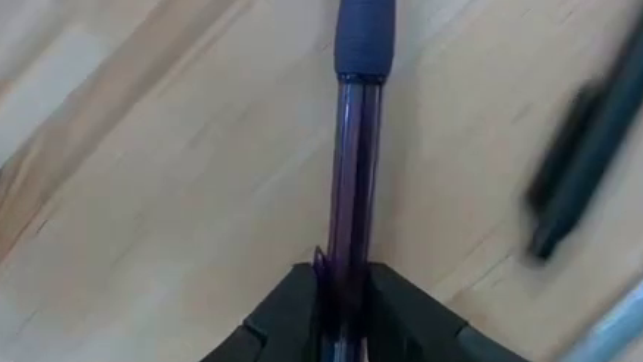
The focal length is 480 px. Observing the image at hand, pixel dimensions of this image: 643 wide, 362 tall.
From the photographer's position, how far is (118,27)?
0.099 m

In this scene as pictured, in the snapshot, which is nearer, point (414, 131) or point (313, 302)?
point (313, 302)

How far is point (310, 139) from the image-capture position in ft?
0.355

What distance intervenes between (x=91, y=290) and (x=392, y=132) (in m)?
0.078

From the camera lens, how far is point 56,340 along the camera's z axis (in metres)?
0.106

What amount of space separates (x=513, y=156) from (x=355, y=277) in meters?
0.050

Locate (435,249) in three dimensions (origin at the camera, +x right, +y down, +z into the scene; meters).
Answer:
(0.028, 0.017, 0.117)

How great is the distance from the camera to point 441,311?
0.081 meters

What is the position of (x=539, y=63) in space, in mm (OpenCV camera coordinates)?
(51, -27, 114)

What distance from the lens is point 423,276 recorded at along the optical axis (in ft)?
0.385

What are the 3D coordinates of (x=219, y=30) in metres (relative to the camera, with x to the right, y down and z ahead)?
(-0.022, -0.032, 0.102)

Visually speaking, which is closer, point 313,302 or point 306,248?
point 313,302

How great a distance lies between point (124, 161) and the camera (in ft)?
0.337

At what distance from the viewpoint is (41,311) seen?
104 millimetres

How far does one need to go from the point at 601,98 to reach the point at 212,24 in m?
0.091

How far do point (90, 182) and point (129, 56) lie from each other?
2.9 centimetres

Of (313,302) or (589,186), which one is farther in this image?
(589,186)

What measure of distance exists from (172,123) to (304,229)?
3.8cm

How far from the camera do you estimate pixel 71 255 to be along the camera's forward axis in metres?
0.104

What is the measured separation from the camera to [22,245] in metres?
0.102

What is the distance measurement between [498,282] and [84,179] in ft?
0.334
